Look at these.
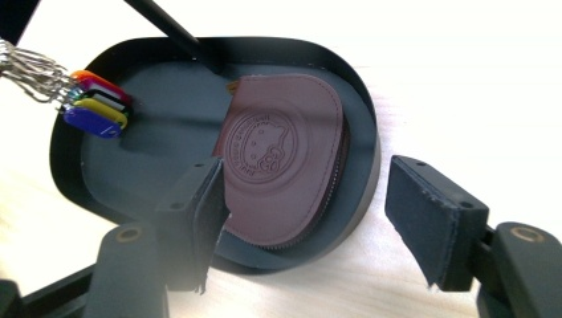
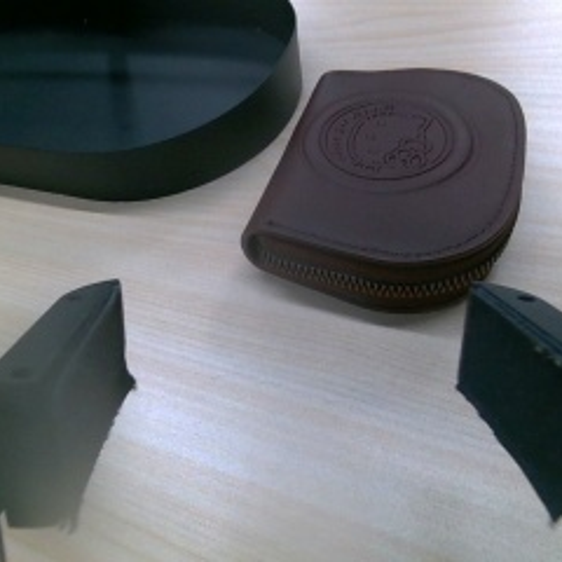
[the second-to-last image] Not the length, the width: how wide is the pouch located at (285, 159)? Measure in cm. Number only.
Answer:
8.2
